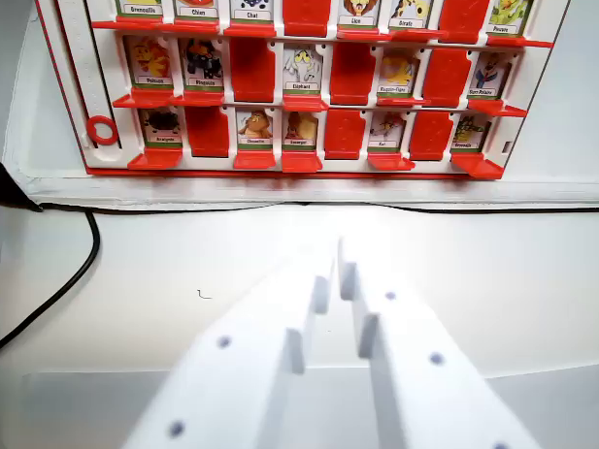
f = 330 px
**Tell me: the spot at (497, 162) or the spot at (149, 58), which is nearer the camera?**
Comparing how far the spot at (497, 162) and the spot at (149, 58) are from the camera, the nearer is the spot at (149, 58).

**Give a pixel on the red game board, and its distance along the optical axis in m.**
(309, 171), 0.228 m

